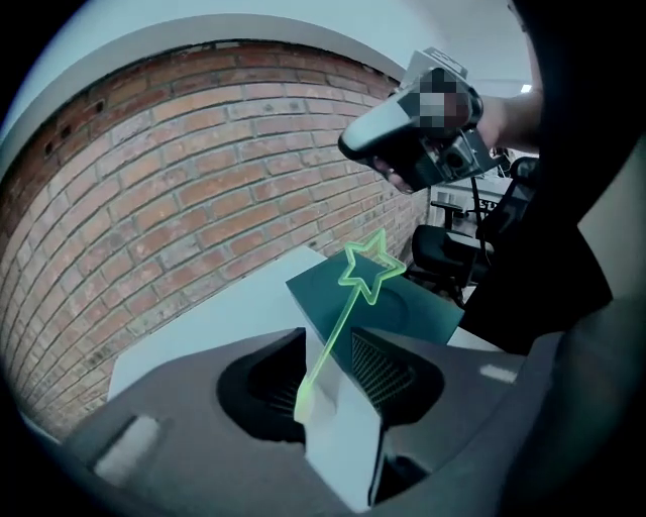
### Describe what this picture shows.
A fisheye view shows a green star-tipped stick between a gripper's dark jaws above a white surface with a dark teal panel, with a brick wall, a hand on a dark handheld device and a black office chair beyond.

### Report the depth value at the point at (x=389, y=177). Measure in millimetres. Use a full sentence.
The point at (x=389, y=177) appears at a camera distance of 145 mm.

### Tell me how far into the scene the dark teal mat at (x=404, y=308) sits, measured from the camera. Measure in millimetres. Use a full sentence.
The photo places the dark teal mat at (x=404, y=308) at a depth of 181 mm.

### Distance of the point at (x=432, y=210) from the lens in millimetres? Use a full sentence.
In this image, the depth of the point at (x=432, y=210) is roughly 1314 mm.

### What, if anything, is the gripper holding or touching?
The gripper appears to be holding a light green stick with a star outline at its end.

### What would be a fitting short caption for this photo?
Green star wand by a brick wall

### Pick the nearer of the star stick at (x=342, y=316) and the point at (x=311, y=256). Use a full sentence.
Of the point at (x=311, y=256) and the star stick at (x=342, y=316), the one nearer the lens is the star stick at (x=342, y=316).

